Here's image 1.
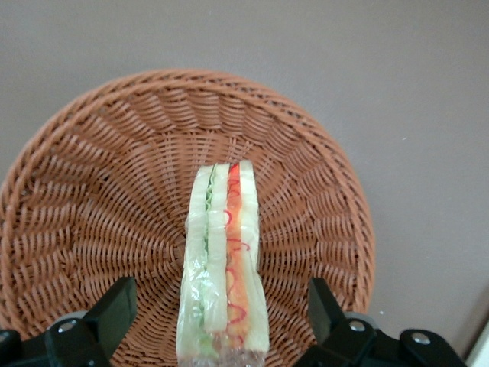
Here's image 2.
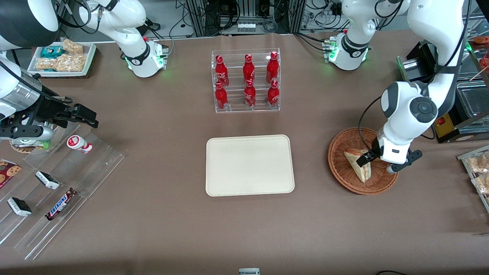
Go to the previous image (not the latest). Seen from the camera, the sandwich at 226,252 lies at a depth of 18 cm.
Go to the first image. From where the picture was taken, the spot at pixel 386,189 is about 28 cm away.
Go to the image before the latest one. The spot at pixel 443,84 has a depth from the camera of 28 cm.
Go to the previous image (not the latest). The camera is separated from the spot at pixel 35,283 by 24 cm.
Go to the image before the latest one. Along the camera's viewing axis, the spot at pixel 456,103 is 28 cm out.
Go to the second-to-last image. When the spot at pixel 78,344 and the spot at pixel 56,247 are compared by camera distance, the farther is the spot at pixel 56,247.
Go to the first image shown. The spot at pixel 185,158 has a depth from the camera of 26 cm.
